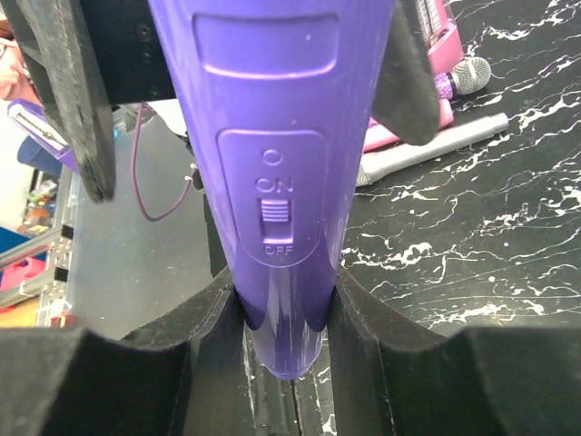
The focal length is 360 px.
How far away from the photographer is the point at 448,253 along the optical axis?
47.3cm

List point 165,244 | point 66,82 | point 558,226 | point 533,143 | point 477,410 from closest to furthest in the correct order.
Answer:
point 477,410 < point 66,82 < point 558,226 < point 533,143 < point 165,244

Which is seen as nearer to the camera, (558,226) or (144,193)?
(558,226)

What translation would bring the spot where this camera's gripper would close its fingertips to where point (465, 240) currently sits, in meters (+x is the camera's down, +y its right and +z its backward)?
(0.005, 0.233, -0.322)

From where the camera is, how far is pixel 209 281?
2.036 feet

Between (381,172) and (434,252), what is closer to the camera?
(434,252)

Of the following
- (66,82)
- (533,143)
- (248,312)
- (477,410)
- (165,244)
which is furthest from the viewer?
(165,244)

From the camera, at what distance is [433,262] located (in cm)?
47.6

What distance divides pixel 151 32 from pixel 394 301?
434 mm

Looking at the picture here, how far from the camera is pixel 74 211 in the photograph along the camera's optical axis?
87.8 centimetres

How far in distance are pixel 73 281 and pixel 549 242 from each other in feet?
2.871

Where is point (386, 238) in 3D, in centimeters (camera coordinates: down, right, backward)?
(2.4, 13.8, -51.7)

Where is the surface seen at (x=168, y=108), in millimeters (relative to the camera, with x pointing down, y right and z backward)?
(-171, -185, -536)

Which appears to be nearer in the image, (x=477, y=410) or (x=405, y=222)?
(x=477, y=410)

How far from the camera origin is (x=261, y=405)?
50.1 centimetres

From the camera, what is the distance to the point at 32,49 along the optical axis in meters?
0.121

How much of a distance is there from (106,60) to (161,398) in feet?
0.421

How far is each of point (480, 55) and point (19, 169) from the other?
2806 mm

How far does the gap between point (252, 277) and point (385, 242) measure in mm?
449

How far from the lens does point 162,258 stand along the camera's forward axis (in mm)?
689

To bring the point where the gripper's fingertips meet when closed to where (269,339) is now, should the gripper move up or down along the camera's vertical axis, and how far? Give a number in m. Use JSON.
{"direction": "down", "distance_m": 0.019}

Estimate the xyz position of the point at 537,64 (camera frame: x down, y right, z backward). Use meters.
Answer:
(-0.232, 0.366, -0.521)

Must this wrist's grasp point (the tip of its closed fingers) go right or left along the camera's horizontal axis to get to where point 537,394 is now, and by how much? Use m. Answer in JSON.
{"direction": "right", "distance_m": 0.023}

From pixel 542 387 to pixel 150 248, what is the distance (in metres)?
0.750

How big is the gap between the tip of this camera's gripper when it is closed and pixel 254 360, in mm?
429

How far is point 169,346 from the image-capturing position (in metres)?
0.058

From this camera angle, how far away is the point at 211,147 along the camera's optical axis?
0.060 metres
